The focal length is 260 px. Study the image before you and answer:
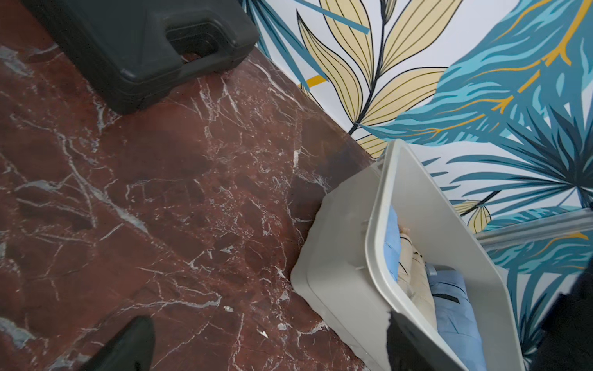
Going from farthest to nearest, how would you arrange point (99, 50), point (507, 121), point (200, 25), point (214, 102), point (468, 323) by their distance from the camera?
1. point (507, 121)
2. point (468, 323)
3. point (214, 102)
4. point (200, 25)
5. point (99, 50)

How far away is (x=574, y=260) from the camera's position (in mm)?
706

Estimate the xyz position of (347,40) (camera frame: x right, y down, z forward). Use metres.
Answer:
(0.090, -0.247, 0.485)

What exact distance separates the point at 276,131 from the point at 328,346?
29.7 cm

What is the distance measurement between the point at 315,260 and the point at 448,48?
1.391 ft

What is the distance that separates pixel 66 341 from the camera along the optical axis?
17.9cm

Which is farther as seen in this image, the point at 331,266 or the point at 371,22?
the point at 371,22

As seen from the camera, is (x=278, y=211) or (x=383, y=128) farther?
(x=383, y=128)

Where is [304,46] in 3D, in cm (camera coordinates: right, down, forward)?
(1.2, -24.9, 50.0)

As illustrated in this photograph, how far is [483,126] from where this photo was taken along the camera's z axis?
0.59m

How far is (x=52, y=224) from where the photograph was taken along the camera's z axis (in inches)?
7.60

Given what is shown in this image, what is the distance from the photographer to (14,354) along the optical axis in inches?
6.27

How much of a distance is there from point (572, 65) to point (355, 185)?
0.43 metres

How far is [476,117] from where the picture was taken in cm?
57.3

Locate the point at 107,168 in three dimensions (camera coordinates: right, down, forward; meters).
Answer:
(-0.183, -0.016, 0.234)

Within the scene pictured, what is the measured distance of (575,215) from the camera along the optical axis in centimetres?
72.5

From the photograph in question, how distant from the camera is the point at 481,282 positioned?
0.45 m

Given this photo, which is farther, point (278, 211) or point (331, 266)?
point (278, 211)

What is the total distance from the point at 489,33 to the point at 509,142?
0.25 metres

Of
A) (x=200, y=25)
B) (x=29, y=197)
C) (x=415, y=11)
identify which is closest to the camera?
(x=29, y=197)

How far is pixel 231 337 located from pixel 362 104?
484 millimetres

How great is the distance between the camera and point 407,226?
44.4cm

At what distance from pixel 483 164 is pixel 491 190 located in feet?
0.32
